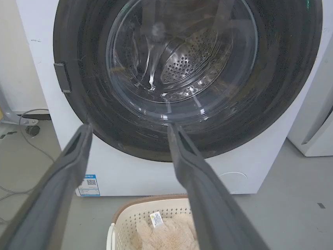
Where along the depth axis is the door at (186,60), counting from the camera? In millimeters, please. 452 mm.
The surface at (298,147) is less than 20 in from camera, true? No.
